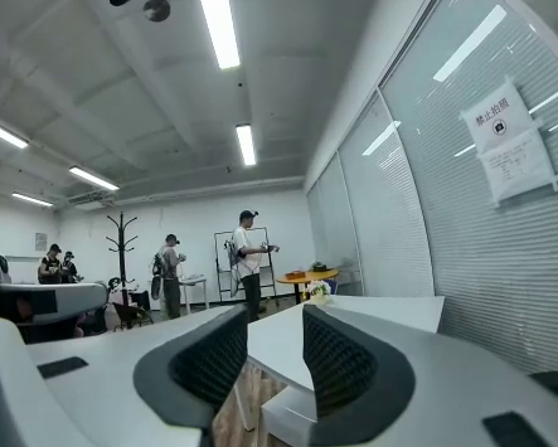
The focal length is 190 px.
distance from camera to pixel x=194, y=205?
[A] 8.8 feet [B] 16.0 feet
[B]

Find the real distance, not the image one, between pixel x=224, y=52 and pixel x=171, y=189.
[A] 7.1 feet [B] 14.2 feet
[B]

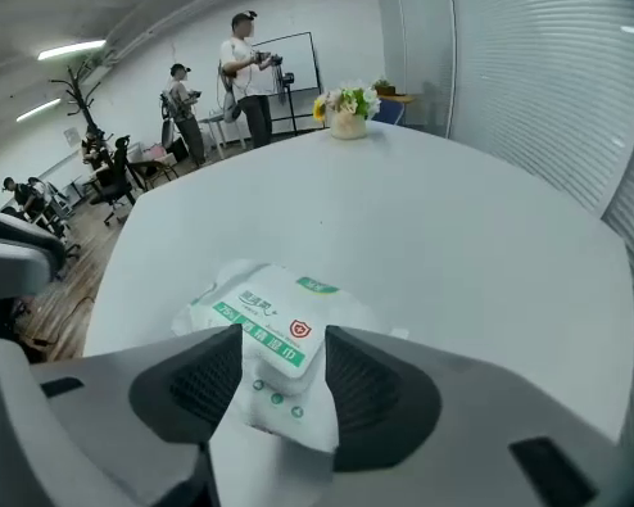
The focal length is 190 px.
distance from camera to the pack @ x=254, y=297?
[A] 1.1 feet [B] 0.6 feet
[B]

Find the real distance, not the image one, between the pack @ x=254, y=297 and pixel x=356, y=71.
[A] 5.3 feet [B] 12.7 feet [C] 8.2 feet [D] 3.4 feet
[B]

